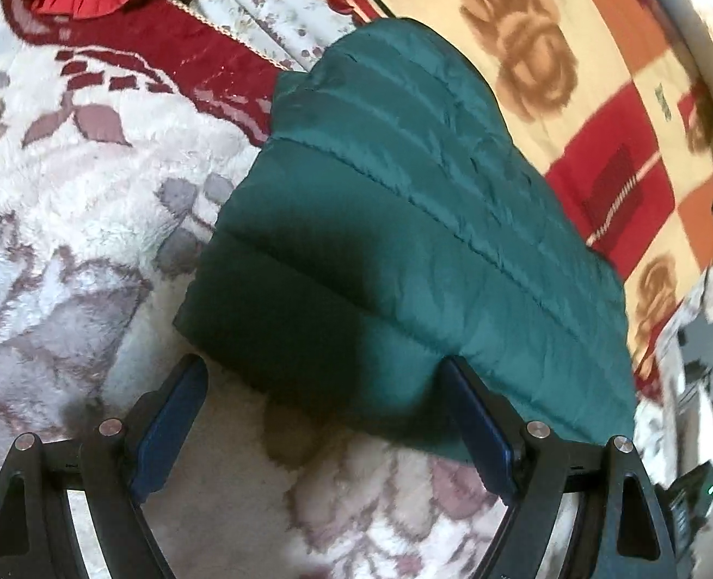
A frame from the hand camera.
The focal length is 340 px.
At what distance from the camera does the spot at pixel x=426, y=406 appear (centimetres)?
11.9
Does the spot at pixel x=522, y=26 or the spot at pixel x=300, y=289 sit farther from the camera?
spot at pixel x=522, y=26
distance camera the spot at pixel x=109, y=94
Report lengths in centimetres.
15.1
Camera-to-spot at pixel x=352, y=103 range (centimetres)?
13.3
